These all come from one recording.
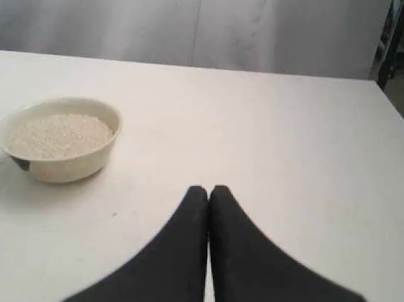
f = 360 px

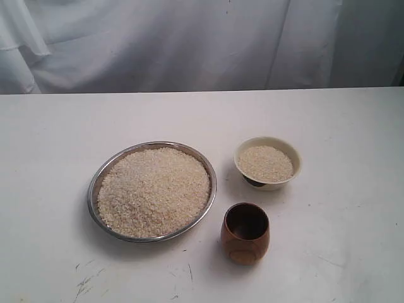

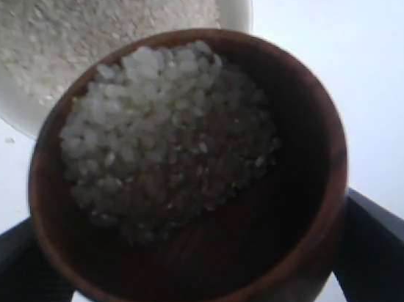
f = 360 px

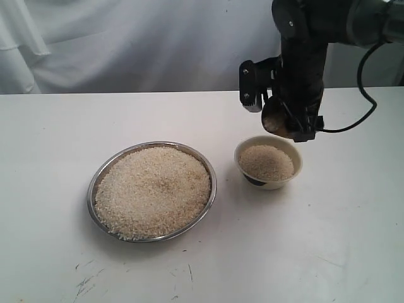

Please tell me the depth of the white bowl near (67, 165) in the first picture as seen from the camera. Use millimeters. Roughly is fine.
360 millimeters
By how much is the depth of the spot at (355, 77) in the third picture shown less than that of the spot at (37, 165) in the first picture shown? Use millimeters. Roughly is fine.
72 millimeters
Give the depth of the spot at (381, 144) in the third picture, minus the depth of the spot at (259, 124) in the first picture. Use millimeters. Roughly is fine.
-189 millimeters
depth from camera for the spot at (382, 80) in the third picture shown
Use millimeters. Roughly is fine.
294 millimeters
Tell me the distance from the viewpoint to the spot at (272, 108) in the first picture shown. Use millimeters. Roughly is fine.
569 millimeters
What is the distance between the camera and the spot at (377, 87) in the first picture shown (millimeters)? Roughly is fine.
664 millimeters
